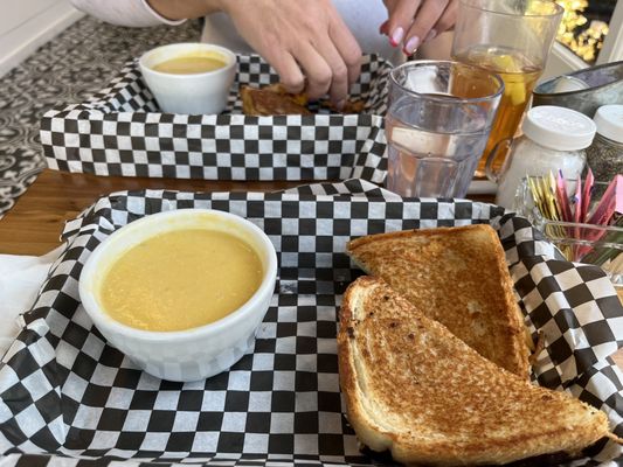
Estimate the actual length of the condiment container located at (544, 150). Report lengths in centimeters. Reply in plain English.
Judging from the image, the condiment container located at (544, 150) is about 7.6 centimetres long.
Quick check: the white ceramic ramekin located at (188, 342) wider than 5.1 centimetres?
yes
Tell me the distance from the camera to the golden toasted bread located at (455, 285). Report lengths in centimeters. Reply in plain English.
From the lens, the golden toasted bread located at (455, 285) is about 46.8 centimetres away.
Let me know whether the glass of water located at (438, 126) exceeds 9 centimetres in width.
no
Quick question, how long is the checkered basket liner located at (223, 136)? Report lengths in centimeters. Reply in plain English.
The estimated length of the checkered basket liner located at (223, 136) is 25.6 centimetres.
